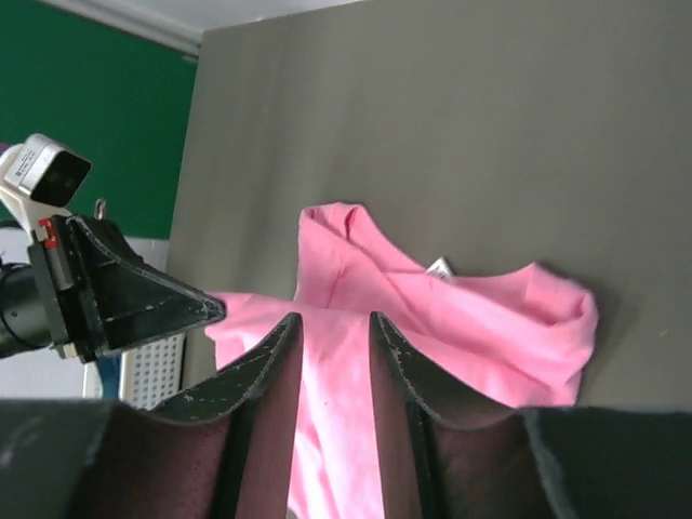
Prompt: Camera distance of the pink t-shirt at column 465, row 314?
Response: About 23.8 cm

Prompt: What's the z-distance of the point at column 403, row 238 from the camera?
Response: About 29.7 cm

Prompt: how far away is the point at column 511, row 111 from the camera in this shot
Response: About 24.0 cm

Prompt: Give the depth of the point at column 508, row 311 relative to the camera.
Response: About 21.2 cm

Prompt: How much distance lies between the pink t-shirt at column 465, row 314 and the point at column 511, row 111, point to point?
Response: About 11.8 cm

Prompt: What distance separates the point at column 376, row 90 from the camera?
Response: About 32.5 cm

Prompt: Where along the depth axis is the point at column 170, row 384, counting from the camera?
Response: About 58.8 cm

